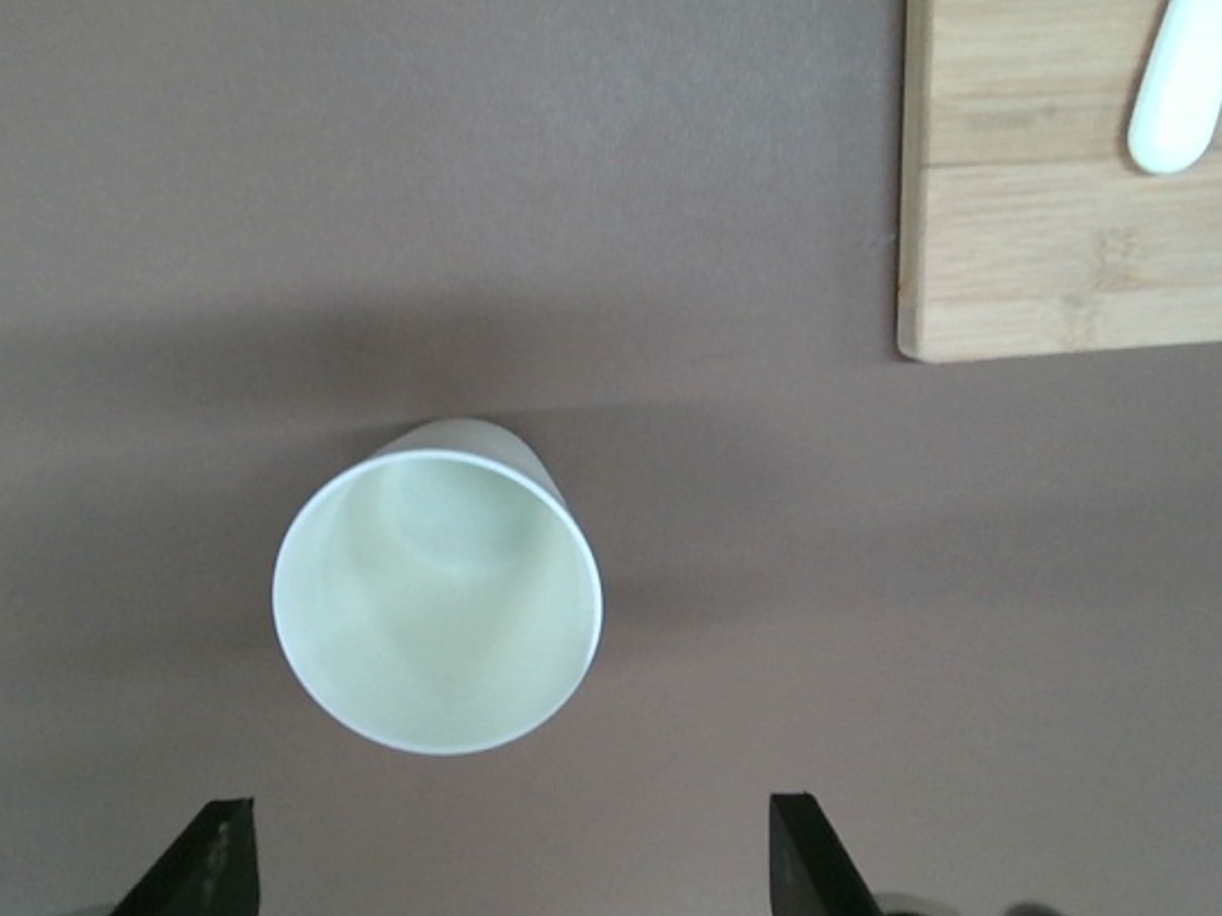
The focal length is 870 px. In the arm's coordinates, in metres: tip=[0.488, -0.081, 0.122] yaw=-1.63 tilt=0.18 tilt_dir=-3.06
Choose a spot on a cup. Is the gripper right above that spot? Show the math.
Cup: pixel (437, 577)
Where the gripper would land: (521, 599)
Offset right in the image ≈ -0.026 m
Offset up in the image ≈ 0.000 m
Image right, in the arm's axes = (cos(yaw), sin(yaw)) = (cos(-1.63), sin(-1.63)) = (-0.059, -0.998)
Image up, in the arm's axes = (-sin(yaw), cos(yaw)) = (0.998, -0.059)
Move = offset right × image right + offset up × image up = -0.026 × (-0.059, -0.998) + 0.000 × (0.998, -0.059) = (0.002, 0.026) m
Goal = tip + move = (0.488, -0.081) + (0.002, 0.026) = (0.490, -0.055) m
Length of the move = √(0.002² + 0.026²) = 0.026 m
Lined up (within 0.02 m)? 0.026 ≥ 0.02, so no
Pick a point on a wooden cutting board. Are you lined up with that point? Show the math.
Wooden cutting board: pixel (1043, 246)
Where the gripper would land: (521, 599)
Offset right in the image ≈ 0.154 m
Offset up in the image ≈ 0.098 m
Image right, in the arm's axes = (cos(yaw), sin(yaw)) = (cos(-1.63), sin(-1.63)) = (-0.059, -0.998)
Image up, in the arm's axes = (-sin(yaw), cos(yaw)) = (0.998, -0.059)
Move = offset right × image right + offset up × image up = 0.154 × (-0.059, -0.998) + 0.098 × (0.998, -0.059) = (0.089, -0.159) m
Goal = tip + move = (0.488, -0.081) + (0.089, -0.159) = (0.577, -0.240) m
Length of the move = √(0.089² + (-0.159)²) = 0.182 m
Lined up (within 0.02 m)? 0.182 ≥ 0.02, so no
